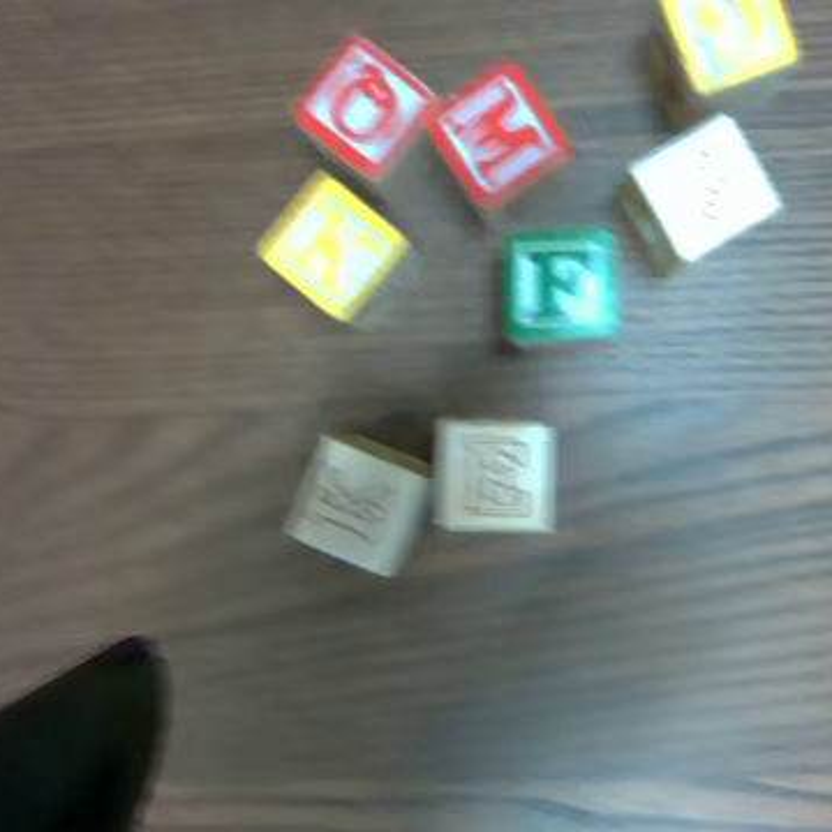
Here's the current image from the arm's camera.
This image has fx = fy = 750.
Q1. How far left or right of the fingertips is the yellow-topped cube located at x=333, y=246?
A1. 5 centimetres to the left, roughly.

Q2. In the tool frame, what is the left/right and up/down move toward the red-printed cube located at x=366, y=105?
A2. You'd move 4 centimetres to the left and 6 centimetres up.

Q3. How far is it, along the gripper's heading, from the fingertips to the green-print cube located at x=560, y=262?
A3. It's 13 centimetres.

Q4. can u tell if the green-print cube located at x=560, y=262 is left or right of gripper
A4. Pretty sure it's right.

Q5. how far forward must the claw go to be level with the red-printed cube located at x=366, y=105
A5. The red-printed cube located at x=366, y=105 is 15 centimetres ahead.

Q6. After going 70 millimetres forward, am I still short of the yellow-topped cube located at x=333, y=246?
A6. yes

